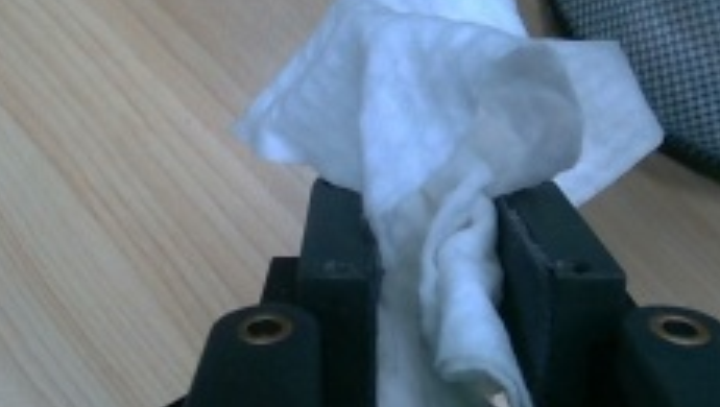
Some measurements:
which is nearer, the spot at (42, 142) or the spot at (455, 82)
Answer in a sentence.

The nearer one is the spot at (455, 82).

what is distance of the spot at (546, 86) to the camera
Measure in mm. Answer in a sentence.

I'd estimate 86 mm.

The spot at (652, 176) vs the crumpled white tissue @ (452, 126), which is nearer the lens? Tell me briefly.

Going with the crumpled white tissue @ (452, 126).

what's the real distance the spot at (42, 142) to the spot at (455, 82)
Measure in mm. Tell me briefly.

Somewhere around 222 mm.

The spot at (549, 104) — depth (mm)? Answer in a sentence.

The spot at (549, 104) sits about 86 mm away.

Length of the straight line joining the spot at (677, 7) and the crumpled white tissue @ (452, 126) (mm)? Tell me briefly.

Estimated: 130 mm.

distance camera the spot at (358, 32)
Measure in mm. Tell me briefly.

Somewhere near 99 mm.

